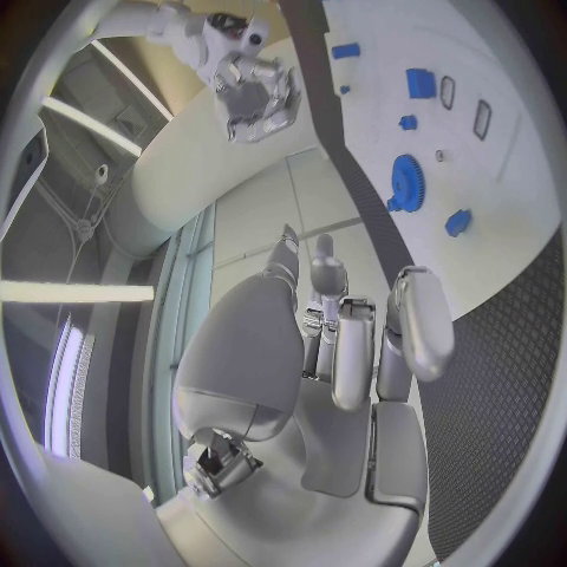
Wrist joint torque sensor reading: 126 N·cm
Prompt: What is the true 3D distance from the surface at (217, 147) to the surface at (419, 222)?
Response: 4.8 feet

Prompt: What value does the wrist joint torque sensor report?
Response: The wrist joint torque sensor reports 126 N·cm.

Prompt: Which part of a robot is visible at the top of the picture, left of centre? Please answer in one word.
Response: Hand

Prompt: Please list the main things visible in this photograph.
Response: Robot body, robotic hand, gear, blue parts, table, ceiling lights

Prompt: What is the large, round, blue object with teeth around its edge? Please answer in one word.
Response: Gear

